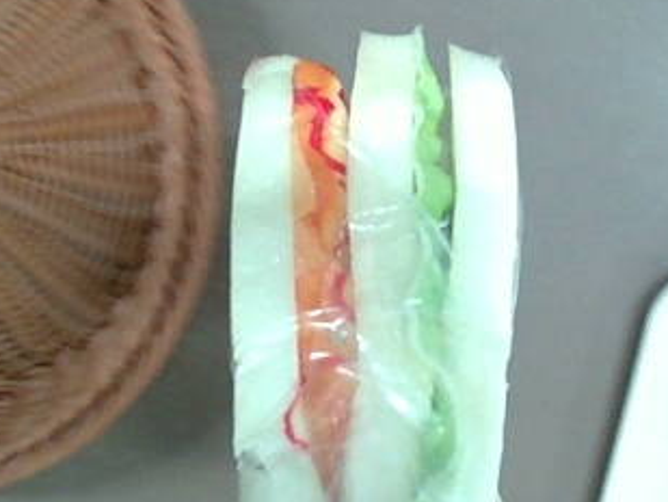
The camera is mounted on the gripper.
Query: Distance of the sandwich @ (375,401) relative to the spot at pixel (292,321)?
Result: 0.018 meters
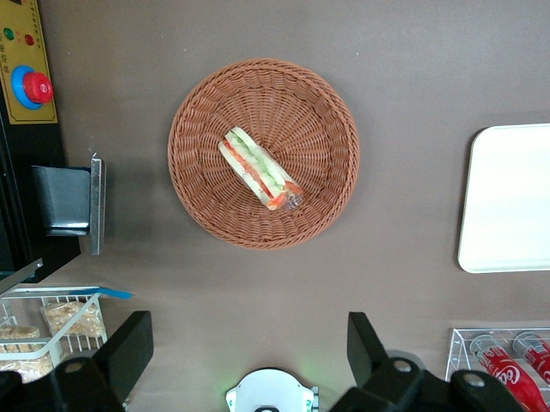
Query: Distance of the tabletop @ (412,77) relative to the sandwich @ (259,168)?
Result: 0.286 meters
